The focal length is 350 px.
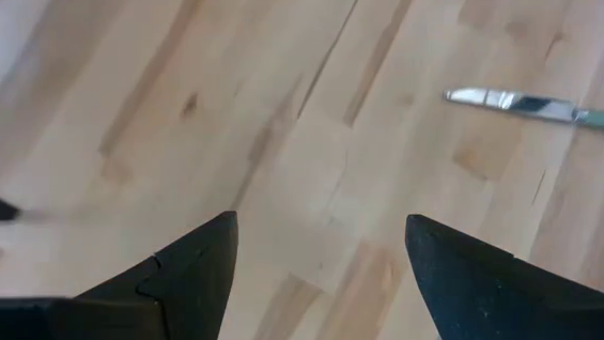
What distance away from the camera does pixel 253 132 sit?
0.282 metres

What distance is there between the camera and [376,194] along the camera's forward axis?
285 mm

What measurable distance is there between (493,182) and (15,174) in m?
0.386

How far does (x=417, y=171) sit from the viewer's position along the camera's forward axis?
291 mm

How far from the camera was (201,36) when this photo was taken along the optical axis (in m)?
0.289

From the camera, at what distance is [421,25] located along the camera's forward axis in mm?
310

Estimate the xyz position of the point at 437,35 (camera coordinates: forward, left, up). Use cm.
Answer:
(31.0, -12.1, 12.0)

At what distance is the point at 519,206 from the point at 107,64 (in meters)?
0.363

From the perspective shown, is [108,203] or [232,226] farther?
[108,203]

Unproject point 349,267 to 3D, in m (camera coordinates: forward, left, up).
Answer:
(0.275, -0.037, -0.077)

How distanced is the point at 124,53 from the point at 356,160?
212 millimetres

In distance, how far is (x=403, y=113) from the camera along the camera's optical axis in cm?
29.7

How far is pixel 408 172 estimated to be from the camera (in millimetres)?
290

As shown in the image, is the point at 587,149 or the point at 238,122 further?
the point at 587,149

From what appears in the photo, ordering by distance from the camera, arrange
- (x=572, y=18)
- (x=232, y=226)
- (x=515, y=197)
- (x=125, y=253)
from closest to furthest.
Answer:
(x=232, y=226) → (x=125, y=253) → (x=515, y=197) → (x=572, y=18)

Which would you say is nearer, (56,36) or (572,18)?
(56,36)

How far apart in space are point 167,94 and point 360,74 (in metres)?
0.163

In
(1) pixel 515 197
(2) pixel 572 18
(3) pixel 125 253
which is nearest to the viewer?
(3) pixel 125 253

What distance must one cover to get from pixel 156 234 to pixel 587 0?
43.9 centimetres

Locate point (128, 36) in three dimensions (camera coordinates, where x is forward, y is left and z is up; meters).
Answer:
(0.283, 0.145, 0.112)

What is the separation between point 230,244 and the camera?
9.5cm

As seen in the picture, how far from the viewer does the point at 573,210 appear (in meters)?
0.299

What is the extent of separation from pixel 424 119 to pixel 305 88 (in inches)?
4.15
